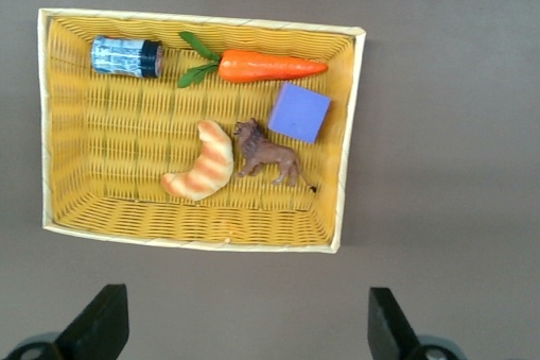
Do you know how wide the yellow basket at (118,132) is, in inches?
15 in

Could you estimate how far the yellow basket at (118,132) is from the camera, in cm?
57 cm

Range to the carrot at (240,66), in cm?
53 cm

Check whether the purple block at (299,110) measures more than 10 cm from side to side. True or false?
false

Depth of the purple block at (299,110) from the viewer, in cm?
51 cm

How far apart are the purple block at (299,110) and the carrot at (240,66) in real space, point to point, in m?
0.10 m

